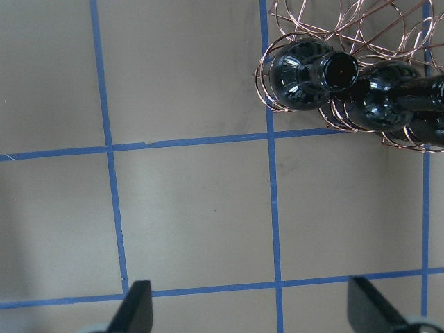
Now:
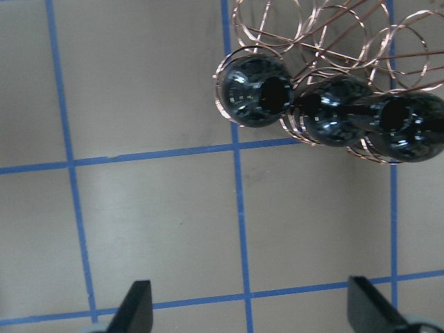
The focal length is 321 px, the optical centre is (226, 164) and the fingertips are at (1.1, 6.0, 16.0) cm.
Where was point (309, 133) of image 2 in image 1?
[353, 118]
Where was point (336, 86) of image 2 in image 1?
[382, 71]
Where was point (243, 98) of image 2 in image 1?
[296, 79]
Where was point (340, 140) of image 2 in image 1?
[385, 124]
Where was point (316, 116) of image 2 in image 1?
[364, 100]
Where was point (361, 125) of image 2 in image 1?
[414, 107]
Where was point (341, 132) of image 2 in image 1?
[389, 115]
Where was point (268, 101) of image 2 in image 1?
[334, 77]
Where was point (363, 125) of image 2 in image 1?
[418, 106]
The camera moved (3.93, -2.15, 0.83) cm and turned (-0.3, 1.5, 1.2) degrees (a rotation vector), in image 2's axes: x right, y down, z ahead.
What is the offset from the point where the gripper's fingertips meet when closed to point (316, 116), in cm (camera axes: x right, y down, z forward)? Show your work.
In image 1: (364, 100)
Lens distortion: small
Without the rotation = (364, 100) rotated by (0.3, -1.5, -1.2) degrees = (353, 96)
Disparity in x = 353 − 316 = 37 px
Pixels from centre = 353 − 226 = 127 px
Depth = (focal length × move right − pixels from centre × move ahead) ÷ disparity = (321 × 3.93 − 127 × 0.83) ÷ 37 = (1261.53 − 105.41) ÷ 37 = 1156.12 ÷ 37 = 31.2 cm
Right of the camera = (x − centre x) × depth ÷ focal length = (316 − 226) × 31.2 ÷ 321 = 8.7 cm
Down from the camera = (y − centre y) × depth ÷ focal length = (116 − 164) × 31.2 ÷ 321 = -4.7 cm
Offset = (right, down, depth) − fingertips = (8.7, -4.7, 31.2) − (1.1, 6.0, 16.0) = (7.6, -10.7, 15.2) cm
Between the fingers? no
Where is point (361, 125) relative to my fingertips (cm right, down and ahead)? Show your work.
In image 1: (414, 107)
Lens distortion: small
Without the rotation = (414, 107) rotated by (0.3, -1.5, -1.2) degrees = (402, 102)
Disparity in x = 402 − 361 = 41 px
Pixels from centre = 402 − 226 = 176 px
Depth = (focal length × move right − pixels from centre × move ahead) ÷ disparity = (321 × 3.93 − 176 × 0.83) ÷ 41 = (1261.53 − 146.08) ÷ 41 = 1115.45 ÷ 41 = 27.2 cm
Right of the camera = (x − centre x) × depth ÷ focal length = (361 − 226) × 27.2 ÷ 321 = 11.4 cm
Down from the camera = (y − centre y) × depth ÷ focal length = (125 − 164) × 27.2 ÷ 321 = -3.3 cm
Offset = (right, down, depth) − fingertips = (11.4, -3.3, 27.2) − (1.1, 6.0, 16.0) = (10.3, -9.3, 11.2) cm
Between the fingers? no
